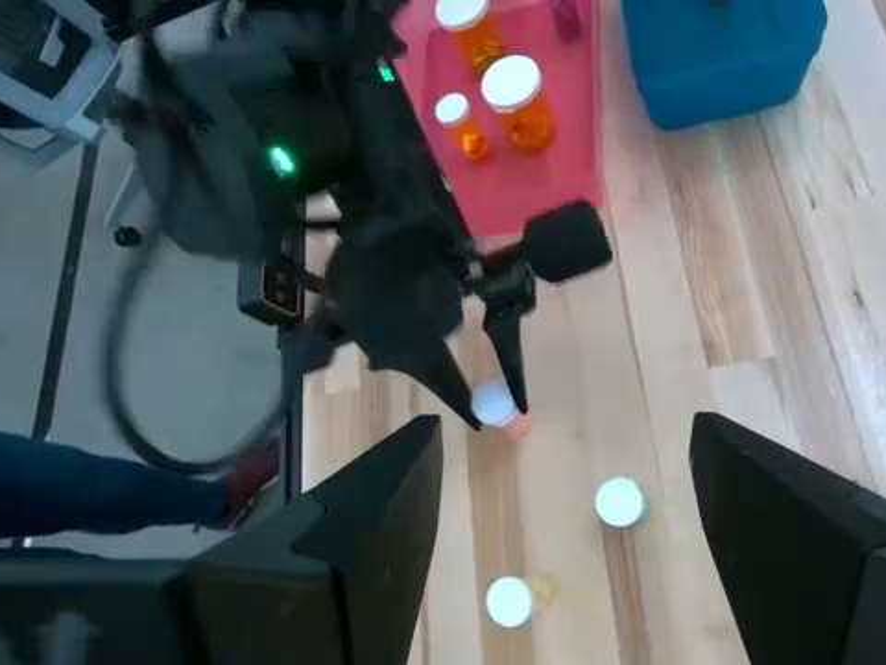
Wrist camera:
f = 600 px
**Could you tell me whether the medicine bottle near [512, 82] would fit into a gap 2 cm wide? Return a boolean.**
false

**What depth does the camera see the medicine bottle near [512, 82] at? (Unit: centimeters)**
44.7 cm

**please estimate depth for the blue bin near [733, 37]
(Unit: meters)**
0.478 m

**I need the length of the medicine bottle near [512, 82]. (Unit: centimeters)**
7.7 cm

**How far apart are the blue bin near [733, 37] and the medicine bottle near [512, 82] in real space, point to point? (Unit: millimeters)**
189 mm

